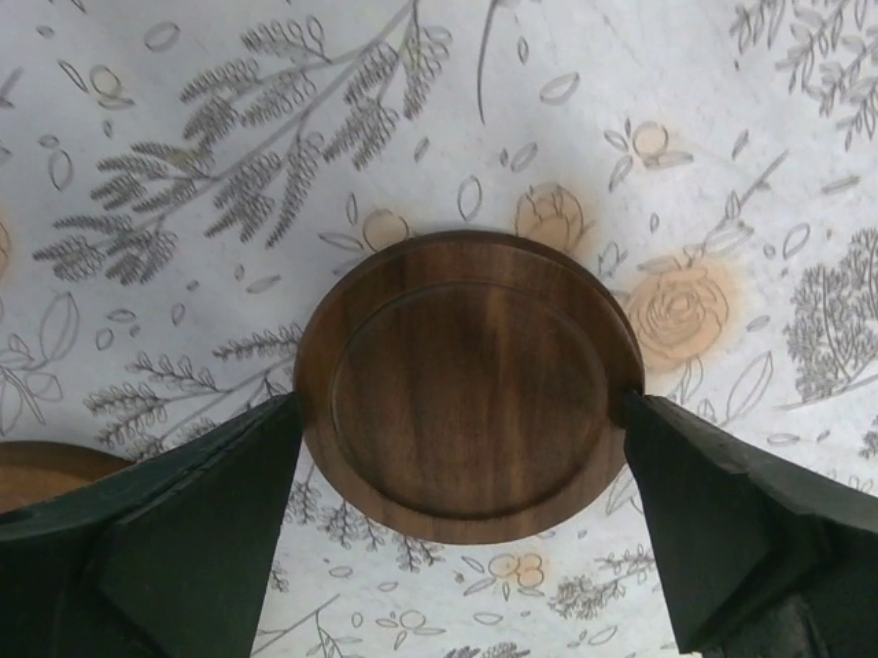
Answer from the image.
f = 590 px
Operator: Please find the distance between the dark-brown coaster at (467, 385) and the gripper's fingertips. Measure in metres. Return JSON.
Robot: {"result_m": 0.007}
